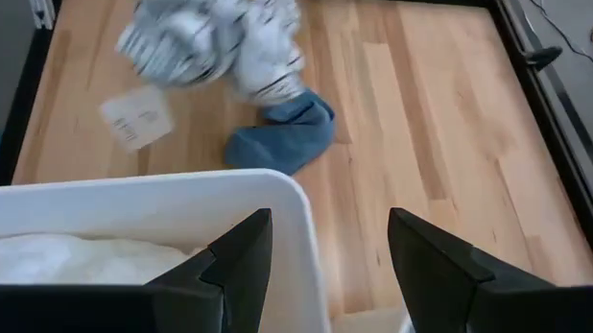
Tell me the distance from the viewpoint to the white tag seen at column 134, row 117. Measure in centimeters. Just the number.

39.3

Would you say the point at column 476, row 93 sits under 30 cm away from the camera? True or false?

False.

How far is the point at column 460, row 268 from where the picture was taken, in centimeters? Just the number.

6.5

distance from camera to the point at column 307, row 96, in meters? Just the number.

0.396

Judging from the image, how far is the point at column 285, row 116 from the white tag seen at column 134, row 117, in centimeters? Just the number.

19.1

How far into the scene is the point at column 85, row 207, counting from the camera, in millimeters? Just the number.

168

